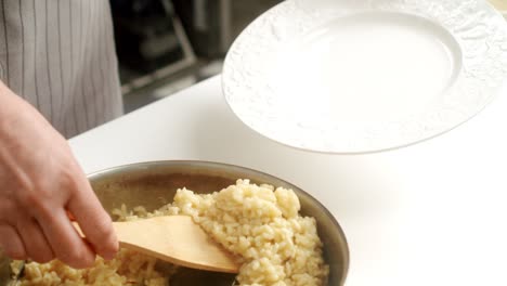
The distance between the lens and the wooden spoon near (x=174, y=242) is 39.6 in.
